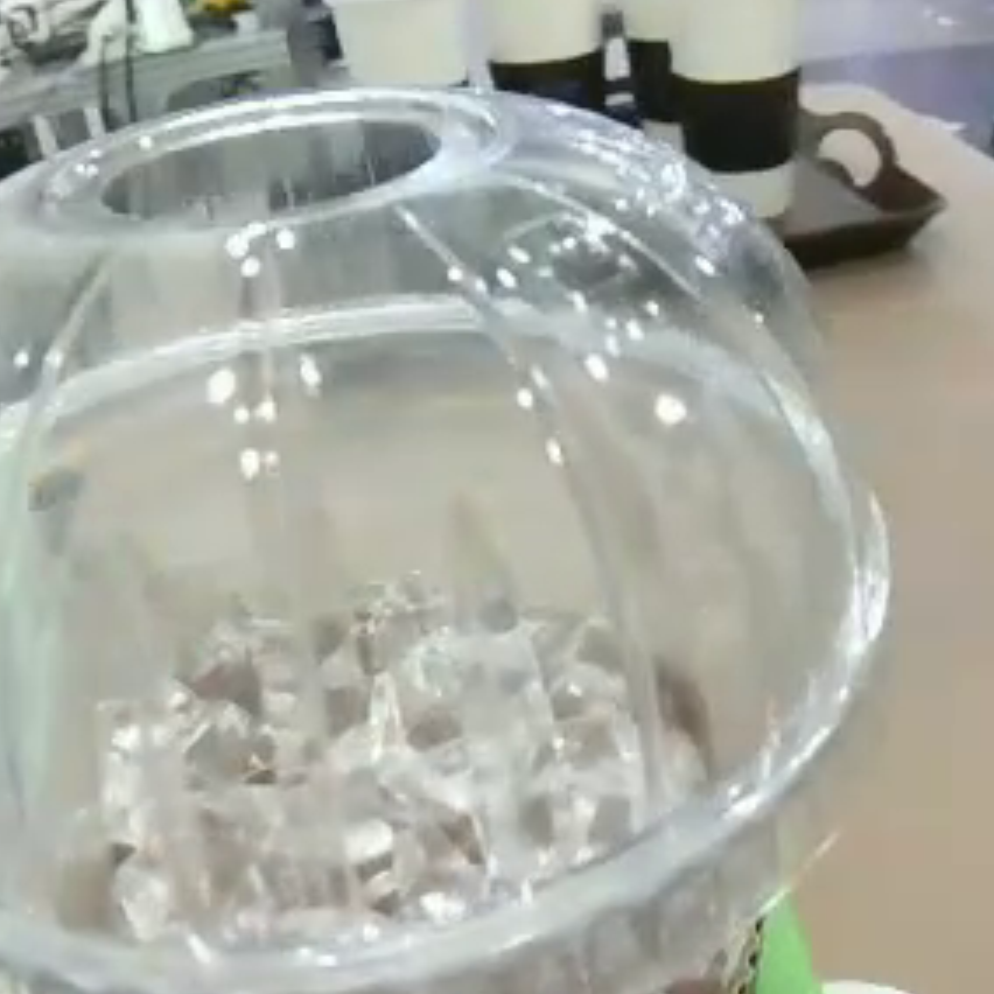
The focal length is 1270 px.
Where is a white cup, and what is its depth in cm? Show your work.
Position in the image: (540, 8)
Opposite edges: (479, 21), (598, 16)
Apparent size = √((598 - 479)² + (21 - 16)²) = 119 px
Real size ≈ 7.6 cm
Distance from the camera = focal length × real size / apparent size = 1270 × 7.6 / 119 = 81.1 cm
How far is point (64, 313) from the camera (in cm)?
10.0
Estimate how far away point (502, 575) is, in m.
0.10
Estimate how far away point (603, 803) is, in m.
0.09
